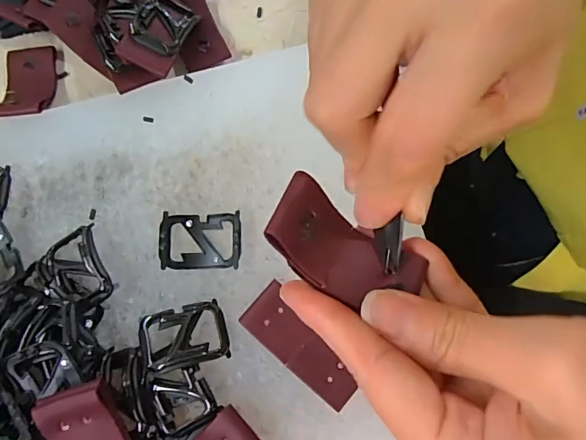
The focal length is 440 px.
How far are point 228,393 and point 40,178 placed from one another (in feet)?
0.49

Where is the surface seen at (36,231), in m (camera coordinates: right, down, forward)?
(-0.132, 0.006, 0.226)

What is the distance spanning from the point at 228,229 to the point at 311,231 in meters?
0.08

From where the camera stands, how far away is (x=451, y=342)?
0.13 meters

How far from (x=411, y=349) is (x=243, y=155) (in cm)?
13.8

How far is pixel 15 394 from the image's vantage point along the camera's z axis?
0.19 m

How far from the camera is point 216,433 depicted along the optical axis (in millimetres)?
191

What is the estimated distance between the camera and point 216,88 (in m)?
0.24

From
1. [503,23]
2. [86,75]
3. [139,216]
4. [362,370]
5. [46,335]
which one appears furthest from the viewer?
[86,75]

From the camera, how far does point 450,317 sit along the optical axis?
0.446 ft

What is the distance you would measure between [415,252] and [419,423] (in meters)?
0.06

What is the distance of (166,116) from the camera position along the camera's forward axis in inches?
9.39

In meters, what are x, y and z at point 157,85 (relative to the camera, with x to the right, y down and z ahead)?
(-0.074, -0.073, 0.242)

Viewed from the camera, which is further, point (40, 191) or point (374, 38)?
point (40, 191)

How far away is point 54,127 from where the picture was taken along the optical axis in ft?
0.78

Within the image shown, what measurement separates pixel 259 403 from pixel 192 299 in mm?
59

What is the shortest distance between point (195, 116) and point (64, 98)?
0.10 metres

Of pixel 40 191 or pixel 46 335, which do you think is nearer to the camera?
pixel 46 335

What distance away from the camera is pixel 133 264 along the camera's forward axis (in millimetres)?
221

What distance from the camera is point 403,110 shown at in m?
0.12

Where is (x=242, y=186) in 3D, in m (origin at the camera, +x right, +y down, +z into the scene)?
(-0.026, -0.017, 0.231)

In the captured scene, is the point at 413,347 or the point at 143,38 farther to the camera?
the point at 143,38

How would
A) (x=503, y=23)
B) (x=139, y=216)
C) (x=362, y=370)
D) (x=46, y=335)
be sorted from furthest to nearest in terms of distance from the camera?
1. (x=139, y=216)
2. (x=46, y=335)
3. (x=362, y=370)
4. (x=503, y=23)
